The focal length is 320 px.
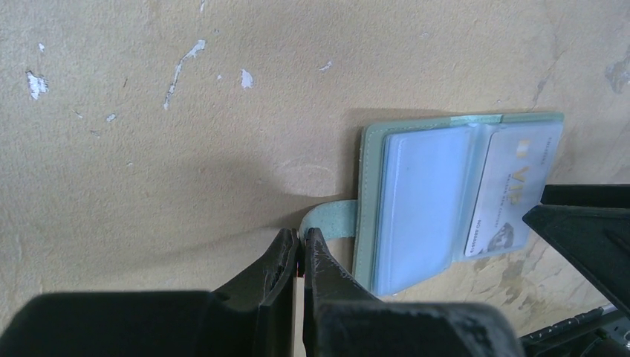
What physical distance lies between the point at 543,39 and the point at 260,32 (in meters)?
0.17

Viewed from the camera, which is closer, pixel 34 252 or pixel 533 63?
pixel 34 252

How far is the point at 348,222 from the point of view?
174 mm

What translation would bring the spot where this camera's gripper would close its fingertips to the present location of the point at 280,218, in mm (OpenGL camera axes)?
(-12, 7, -13)

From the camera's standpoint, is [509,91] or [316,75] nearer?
[316,75]

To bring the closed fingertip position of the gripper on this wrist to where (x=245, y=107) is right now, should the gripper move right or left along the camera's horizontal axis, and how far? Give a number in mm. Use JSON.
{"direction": "left", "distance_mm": 24}

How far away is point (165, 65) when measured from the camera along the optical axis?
0.12 metres

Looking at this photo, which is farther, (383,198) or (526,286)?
(526,286)

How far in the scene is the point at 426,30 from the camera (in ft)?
0.52

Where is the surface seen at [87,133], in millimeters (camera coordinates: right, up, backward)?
(-86, 18, -117)

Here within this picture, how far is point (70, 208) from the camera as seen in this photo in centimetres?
12.3

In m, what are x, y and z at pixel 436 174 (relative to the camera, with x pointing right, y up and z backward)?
(0.064, 0.004, -0.175)

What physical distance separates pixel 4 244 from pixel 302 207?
0.12m

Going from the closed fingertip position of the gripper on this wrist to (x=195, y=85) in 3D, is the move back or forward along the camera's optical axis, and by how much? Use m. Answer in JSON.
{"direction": "back", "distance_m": 0.022}

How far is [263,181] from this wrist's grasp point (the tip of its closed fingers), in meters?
0.03

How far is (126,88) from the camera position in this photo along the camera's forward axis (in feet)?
0.39

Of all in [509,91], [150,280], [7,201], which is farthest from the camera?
[509,91]

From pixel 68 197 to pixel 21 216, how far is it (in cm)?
1.6

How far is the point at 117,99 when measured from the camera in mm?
117

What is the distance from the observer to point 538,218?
181 millimetres

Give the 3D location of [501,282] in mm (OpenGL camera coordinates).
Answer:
(151, -83, -263)

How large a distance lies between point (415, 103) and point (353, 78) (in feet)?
0.13

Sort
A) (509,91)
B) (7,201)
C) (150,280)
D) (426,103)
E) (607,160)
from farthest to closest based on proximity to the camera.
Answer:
(607,160) > (509,91) > (426,103) > (150,280) > (7,201)

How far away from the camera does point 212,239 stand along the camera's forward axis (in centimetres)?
15.1

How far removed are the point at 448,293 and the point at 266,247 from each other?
6.08 inches

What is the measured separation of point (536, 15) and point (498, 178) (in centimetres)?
9.6

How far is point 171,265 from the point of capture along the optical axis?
0.483 ft
